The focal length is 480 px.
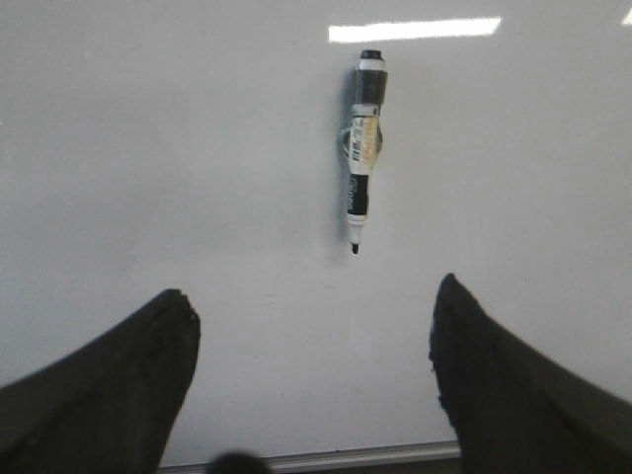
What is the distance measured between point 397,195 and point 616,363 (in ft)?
0.791

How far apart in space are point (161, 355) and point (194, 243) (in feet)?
0.883

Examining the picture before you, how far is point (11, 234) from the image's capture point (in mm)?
354

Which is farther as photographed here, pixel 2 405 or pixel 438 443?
pixel 438 443

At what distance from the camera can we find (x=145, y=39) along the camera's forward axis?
31.9cm

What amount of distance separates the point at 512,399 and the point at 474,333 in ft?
0.053

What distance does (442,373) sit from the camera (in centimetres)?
11.0

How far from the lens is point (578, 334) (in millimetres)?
398

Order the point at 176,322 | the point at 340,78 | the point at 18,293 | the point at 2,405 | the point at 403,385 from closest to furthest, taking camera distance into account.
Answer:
the point at 2,405 → the point at 176,322 → the point at 340,78 → the point at 18,293 → the point at 403,385

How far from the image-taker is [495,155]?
1.156ft

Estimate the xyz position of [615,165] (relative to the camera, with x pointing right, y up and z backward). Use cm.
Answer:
(21.9, 3.6, -35.8)

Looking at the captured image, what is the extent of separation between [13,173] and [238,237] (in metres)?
0.161

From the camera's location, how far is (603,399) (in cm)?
7.2

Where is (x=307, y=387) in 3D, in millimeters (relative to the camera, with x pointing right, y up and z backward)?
(-8, -143, -402)

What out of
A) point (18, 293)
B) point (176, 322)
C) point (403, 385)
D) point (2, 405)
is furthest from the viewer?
point (403, 385)

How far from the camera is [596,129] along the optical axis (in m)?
0.349

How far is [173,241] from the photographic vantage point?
0.361 metres

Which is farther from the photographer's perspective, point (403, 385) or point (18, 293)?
point (403, 385)

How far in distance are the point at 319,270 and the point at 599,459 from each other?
0.313 meters

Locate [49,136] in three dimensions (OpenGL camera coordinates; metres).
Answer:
(-0.183, 0.054, -0.335)

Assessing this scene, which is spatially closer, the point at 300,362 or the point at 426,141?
the point at 426,141

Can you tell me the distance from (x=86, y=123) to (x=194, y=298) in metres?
0.147

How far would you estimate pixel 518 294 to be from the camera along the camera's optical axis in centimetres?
38.6
